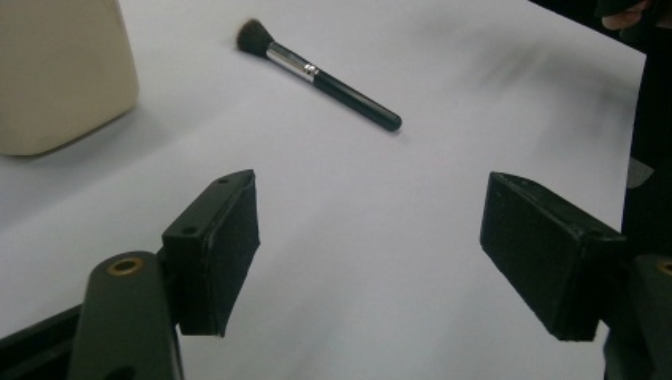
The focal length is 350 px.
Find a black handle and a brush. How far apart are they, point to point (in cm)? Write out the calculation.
Black handle: pixel (325, 83), depth: about 26.1 cm
Brush: pixel (255, 41), depth: about 27.1 cm
Gap in the image plane: about 6.6 cm
Depth gap = 27.1 - 26.1 = 1.0 cm
Total distance = sqrt(gap in the image plane^2 + depth gap^2) = sqrt(6.6^2 + 1.0^2) = 6.7 cm
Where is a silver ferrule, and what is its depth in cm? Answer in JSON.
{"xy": [278, 53], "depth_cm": 27.0}
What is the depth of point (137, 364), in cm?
4.7
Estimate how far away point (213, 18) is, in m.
0.303
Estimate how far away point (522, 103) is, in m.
0.326
